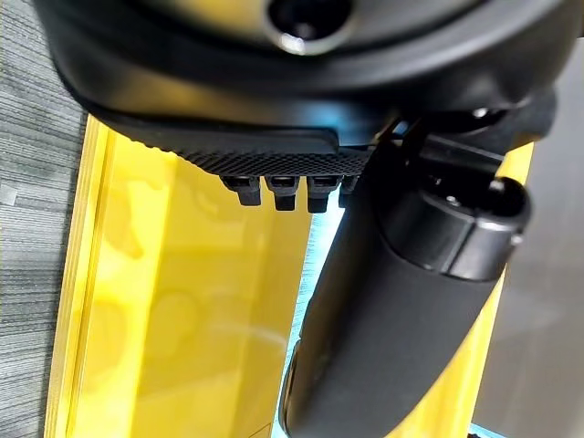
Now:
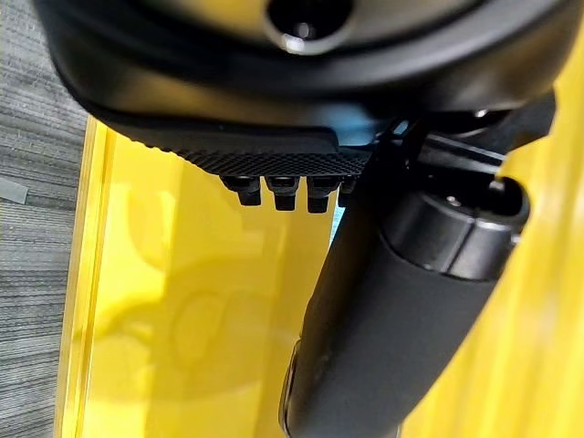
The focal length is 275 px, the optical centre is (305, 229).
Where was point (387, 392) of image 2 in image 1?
on the gripper
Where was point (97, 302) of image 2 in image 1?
[90, 301]
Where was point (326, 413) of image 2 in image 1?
on the gripper
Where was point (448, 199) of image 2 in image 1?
on the gripper
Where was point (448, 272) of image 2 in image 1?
on the gripper
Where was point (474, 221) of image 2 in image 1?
on the gripper
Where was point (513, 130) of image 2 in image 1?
on the gripper
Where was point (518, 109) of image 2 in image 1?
on the gripper
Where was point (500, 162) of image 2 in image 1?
on the gripper
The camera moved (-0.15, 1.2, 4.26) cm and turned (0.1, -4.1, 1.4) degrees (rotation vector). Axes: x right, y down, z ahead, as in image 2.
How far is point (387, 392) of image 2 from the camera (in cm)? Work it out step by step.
Match in image 1: it moves with the camera, so can't triangulate
Depth ≈ 7.4 cm
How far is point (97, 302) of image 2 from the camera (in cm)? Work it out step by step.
Match in image 1: (90, 301)
Lens distortion: small
Without the rotation = (90, 301) rotated by (-0.1, 4.1, -1.4) degrees = (122, 303)
Parallax in x = 122 - 97 = 25 px
Pixels from centre = 122 - 305 = -183 px
Depth = (focal length * move right - pixels from centre * move ahead) / parallax = (275 * (-0.15) - (-183) * 4.26) / 25 = (-41.25 - (-779.58)) / 25 = 738.33 / 25 = 29.5 cm
